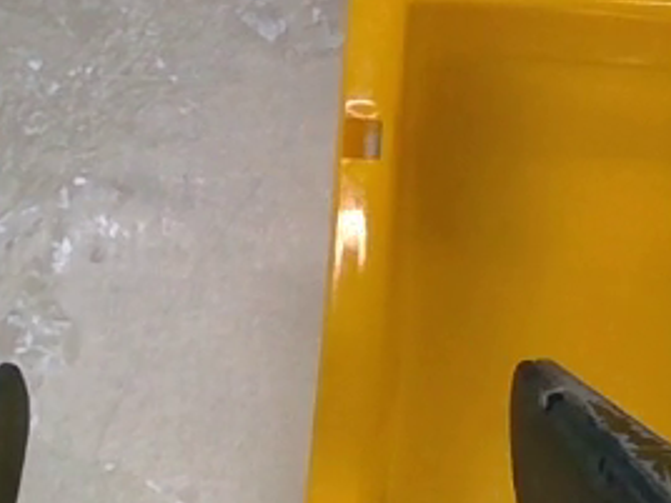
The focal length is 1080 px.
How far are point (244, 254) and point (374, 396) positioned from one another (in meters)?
0.085

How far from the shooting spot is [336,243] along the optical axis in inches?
7.35

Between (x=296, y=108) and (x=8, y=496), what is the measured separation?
0.472ft

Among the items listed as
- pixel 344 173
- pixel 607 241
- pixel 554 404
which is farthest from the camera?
pixel 607 241

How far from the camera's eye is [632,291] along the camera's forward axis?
0.257 meters

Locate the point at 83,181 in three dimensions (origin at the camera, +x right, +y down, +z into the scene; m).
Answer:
(-0.064, -0.018, 0.270)

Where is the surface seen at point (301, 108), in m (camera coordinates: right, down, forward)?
(-0.008, -0.035, 0.264)

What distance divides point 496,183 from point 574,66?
0.033m

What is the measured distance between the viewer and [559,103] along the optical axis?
0.842ft

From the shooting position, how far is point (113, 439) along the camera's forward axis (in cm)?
27.2

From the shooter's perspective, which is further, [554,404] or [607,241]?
[607,241]

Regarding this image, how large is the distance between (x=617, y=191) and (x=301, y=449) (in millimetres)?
99

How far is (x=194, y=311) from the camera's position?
0.268 metres

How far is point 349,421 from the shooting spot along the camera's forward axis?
188mm

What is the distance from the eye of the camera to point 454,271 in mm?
261

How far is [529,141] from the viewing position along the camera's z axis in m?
0.258

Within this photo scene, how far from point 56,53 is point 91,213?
4.2 cm

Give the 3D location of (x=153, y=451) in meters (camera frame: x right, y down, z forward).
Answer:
(-0.046, 0.050, 0.271)

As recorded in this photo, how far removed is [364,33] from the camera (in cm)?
18.4

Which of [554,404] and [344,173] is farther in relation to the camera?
[344,173]

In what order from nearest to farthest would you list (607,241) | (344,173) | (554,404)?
1. (554,404)
2. (344,173)
3. (607,241)

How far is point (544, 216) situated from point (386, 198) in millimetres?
83
